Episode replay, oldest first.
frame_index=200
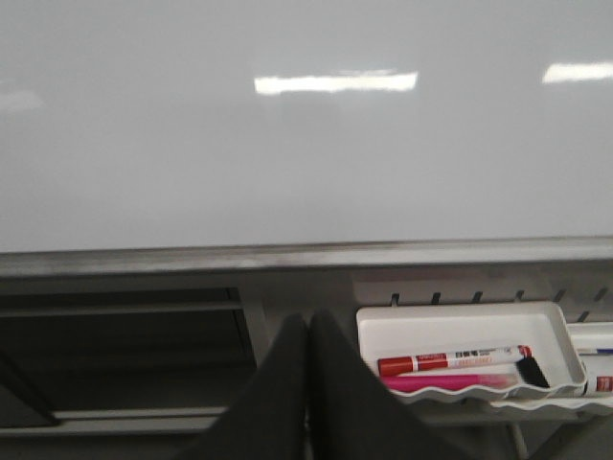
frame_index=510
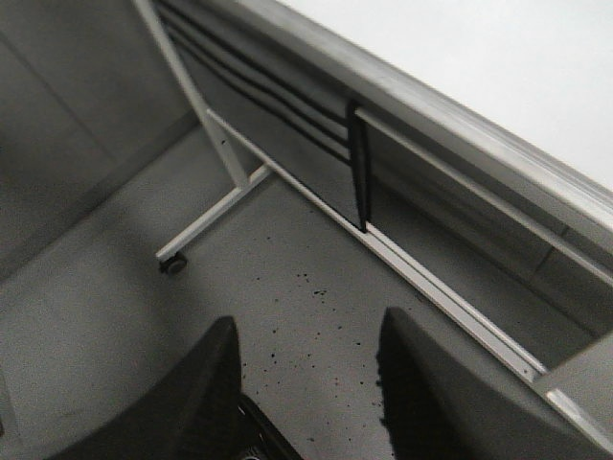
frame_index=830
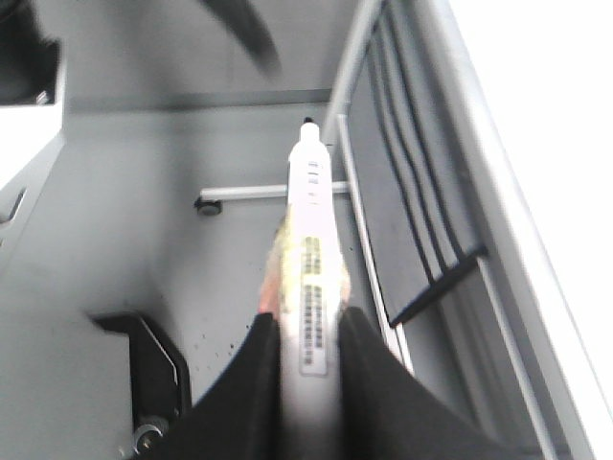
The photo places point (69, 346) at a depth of 682 mm.
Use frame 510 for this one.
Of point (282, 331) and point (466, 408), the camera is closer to point (466, 408).
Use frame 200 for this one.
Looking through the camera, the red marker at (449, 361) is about 437 mm away.
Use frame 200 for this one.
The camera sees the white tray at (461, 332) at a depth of 464 mm.
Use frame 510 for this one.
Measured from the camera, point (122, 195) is 1355 mm away.
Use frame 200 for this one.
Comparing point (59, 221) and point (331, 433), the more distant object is point (59, 221).
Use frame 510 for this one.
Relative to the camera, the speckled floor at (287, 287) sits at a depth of 1146 mm.
